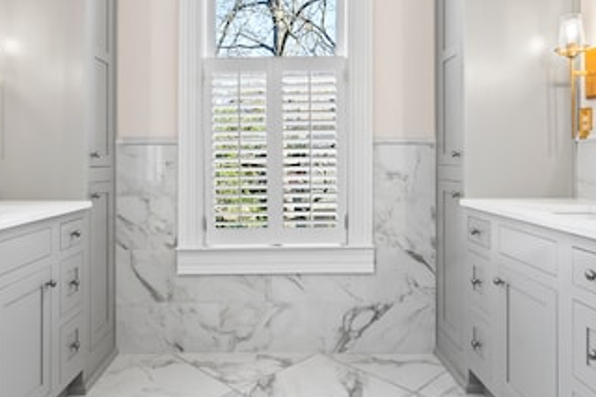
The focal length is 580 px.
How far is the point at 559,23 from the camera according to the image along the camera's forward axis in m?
2.70

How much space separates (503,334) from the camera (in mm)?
2330

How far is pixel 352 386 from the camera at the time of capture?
2.78 m

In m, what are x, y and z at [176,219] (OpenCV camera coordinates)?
(-0.67, 0.11, 3.16)

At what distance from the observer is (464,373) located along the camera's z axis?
2.75 meters

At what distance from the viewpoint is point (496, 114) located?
2.75 m

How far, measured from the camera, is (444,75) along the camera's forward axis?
10.00ft

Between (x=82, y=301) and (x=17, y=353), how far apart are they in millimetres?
639

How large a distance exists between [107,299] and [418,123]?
191cm

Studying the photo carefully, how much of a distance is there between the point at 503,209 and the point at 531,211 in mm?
121

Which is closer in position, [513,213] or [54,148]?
[513,213]

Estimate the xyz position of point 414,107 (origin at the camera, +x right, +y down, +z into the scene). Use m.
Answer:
(0.64, -0.51, 3.20)

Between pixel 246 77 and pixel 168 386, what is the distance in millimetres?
1608

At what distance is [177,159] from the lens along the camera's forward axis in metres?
3.13

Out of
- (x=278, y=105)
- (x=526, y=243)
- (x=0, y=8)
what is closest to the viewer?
(x=526, y=243)

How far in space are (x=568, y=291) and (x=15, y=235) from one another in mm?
1816

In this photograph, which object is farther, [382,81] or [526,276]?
[382,81]

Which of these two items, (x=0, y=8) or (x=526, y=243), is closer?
(x=526, y=243)

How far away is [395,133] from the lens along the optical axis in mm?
3206

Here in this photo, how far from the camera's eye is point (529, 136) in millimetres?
2769

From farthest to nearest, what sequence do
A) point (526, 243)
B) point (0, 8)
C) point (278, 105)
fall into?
point (278, 105) → point (0, 8) → point (526, 243)

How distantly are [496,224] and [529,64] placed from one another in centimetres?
87

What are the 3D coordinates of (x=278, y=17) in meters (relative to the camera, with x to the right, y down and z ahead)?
(-0.11, -1.02, 3.18)
